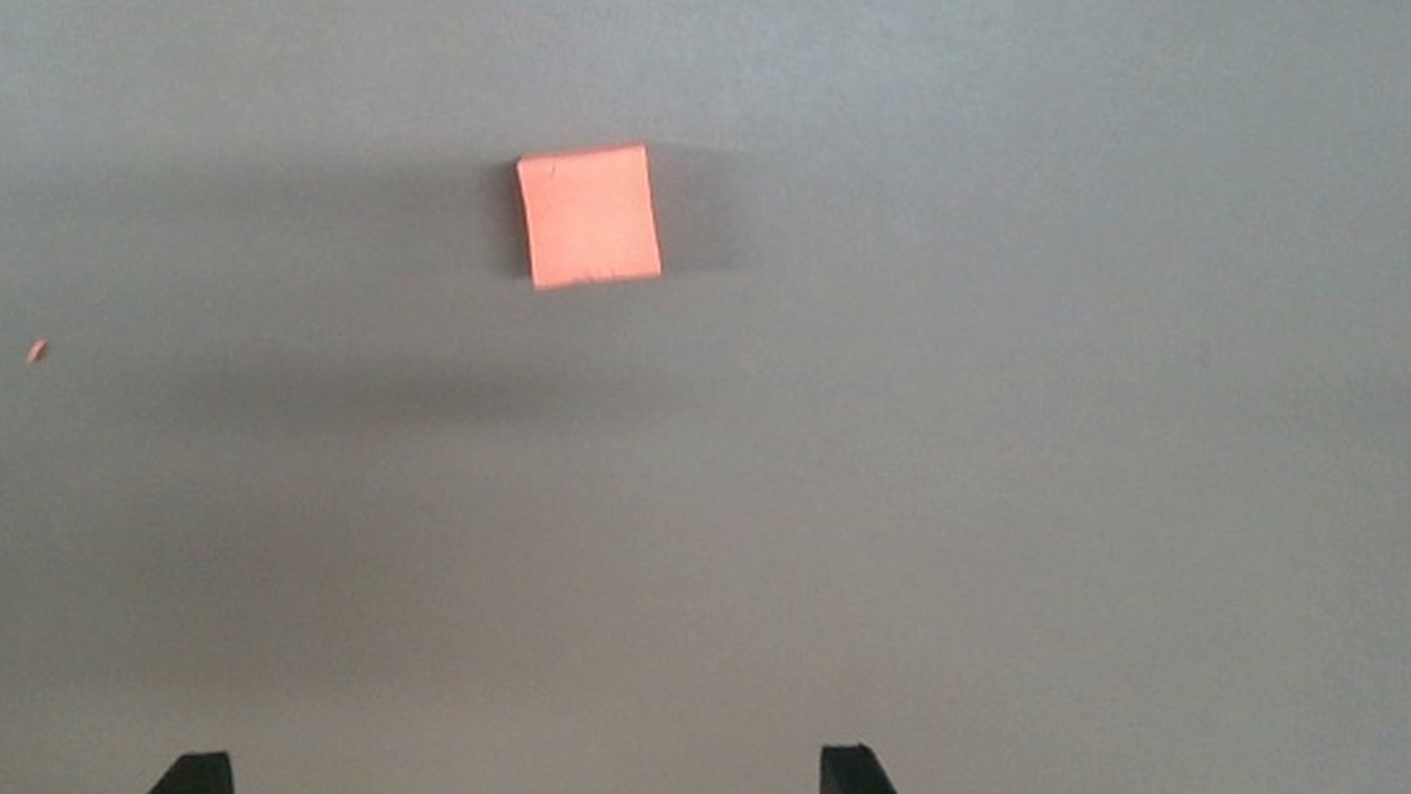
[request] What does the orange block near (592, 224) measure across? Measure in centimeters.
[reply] roughly 5.9 centimeters
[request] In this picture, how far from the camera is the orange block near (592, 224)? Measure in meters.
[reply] About 0.480 meters.
